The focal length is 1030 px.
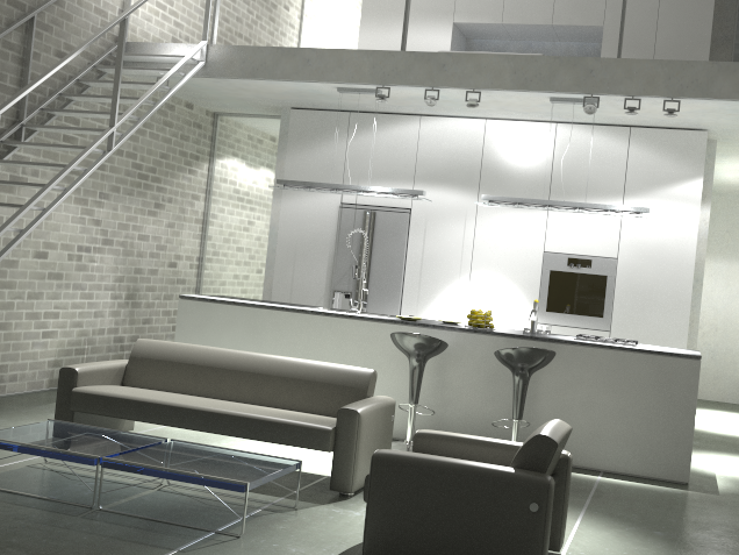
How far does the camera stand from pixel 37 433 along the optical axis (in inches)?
228

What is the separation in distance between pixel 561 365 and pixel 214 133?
5.50 metres

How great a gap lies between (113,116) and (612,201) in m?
4.74

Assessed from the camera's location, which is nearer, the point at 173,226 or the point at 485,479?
the point at 485,479

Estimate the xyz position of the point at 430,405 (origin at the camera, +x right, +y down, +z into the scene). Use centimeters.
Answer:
(50, 104, 841)

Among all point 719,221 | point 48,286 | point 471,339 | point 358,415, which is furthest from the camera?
point 719,221

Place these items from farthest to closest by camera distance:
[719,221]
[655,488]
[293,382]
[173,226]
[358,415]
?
1. [719,221]
2. [173,226]
3. [655,488]
4. [293,382]
5. [358,415]

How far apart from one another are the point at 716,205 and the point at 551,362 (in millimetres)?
7963

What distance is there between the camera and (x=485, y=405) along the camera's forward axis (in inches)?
326

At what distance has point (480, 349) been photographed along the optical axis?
8.31 metres

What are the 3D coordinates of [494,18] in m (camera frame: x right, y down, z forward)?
(1.51, -3.13, 12.42)

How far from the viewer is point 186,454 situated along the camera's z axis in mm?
5654

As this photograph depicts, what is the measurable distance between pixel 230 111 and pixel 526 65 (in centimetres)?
415

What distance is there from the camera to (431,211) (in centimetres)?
1040

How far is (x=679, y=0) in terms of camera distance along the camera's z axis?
38.7ft

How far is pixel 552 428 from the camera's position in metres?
4.89

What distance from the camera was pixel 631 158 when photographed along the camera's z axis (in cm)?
985

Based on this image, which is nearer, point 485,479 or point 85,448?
point 485,479

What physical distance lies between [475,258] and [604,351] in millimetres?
2485

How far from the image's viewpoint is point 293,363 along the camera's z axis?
23.0ft

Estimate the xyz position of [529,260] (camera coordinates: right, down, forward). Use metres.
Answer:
(1.56, -0.17, 10.11)

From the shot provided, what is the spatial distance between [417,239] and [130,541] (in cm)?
609

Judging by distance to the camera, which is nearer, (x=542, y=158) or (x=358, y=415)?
(x=358, y=415)
